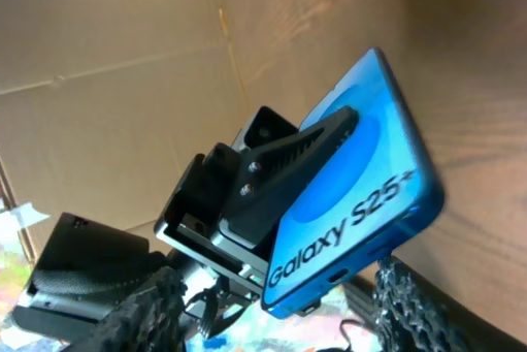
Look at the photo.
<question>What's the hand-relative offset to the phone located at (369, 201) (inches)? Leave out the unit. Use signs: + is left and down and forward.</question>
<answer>(-1.3, -0.7, 0.8)</answer>
